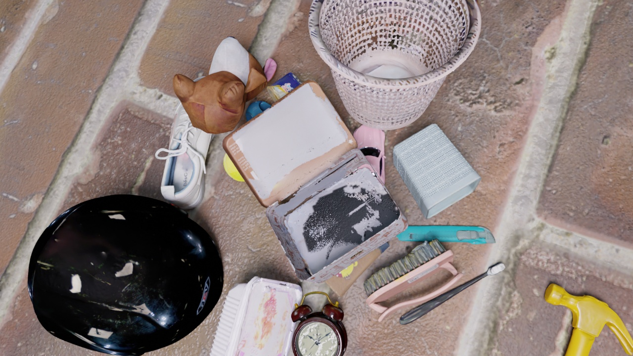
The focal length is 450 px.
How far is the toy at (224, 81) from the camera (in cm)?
73.6
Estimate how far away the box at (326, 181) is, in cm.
68.5
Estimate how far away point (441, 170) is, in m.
0.654
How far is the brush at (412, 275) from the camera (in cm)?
67.7
